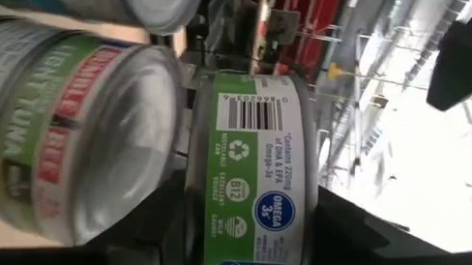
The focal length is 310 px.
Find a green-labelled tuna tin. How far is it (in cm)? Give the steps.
Location: (251, 187)
Endpoints: (187, 187), (316, 191)
Span in the image = sqrt((316 - 187)^2 + (191 - 187)^2) = 129 px
Real span: about 3.3 cm
Depth = focal length * real span / span in the image = 310 * 3.3 / 129 = 7.9 cm
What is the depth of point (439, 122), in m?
3.295
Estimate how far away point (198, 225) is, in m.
0.079
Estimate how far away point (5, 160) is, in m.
0.093
